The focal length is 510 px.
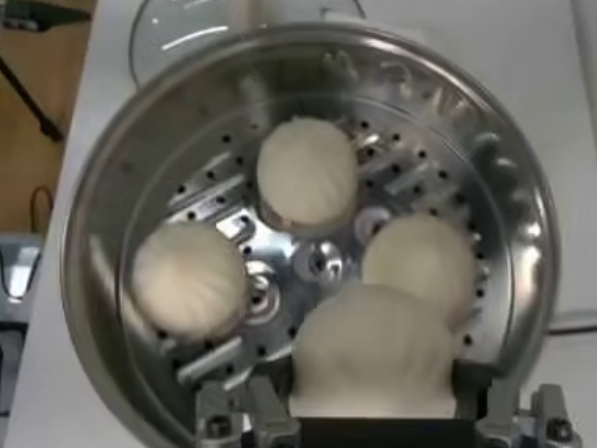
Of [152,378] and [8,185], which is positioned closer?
[152,378]

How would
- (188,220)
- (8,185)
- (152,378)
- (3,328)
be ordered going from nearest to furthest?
(152,378) < (188,220) < (3,328) < (8,185)

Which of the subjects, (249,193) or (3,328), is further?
(3,328)

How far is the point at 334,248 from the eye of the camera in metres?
0.38

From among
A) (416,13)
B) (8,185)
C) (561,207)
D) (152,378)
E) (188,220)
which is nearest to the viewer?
(152,378)

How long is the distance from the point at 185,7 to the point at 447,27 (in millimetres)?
325

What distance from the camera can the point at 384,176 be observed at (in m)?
0.40

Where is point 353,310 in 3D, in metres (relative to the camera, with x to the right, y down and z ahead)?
(0.025, 0.039, 0.227)

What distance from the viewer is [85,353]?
0.29 metres

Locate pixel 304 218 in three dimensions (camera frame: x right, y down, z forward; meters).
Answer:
(0.006, -0.004, 0.380)

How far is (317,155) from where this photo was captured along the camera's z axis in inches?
14.29

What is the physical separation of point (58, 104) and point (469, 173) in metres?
1.44

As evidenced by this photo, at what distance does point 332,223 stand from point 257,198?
6.2 centimetres

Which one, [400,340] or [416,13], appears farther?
[416,13]

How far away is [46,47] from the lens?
5.285ft

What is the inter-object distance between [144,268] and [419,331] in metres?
0.19

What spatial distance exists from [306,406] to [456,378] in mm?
66

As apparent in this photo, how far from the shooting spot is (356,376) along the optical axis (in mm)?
214

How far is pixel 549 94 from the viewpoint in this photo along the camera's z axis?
589 millimetres

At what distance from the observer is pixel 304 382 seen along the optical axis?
22.2 centimetres

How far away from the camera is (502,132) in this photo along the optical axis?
326 mm

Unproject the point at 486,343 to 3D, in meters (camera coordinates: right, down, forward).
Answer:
(0.131, 0.083, 0.343)

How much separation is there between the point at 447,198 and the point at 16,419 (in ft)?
1.45
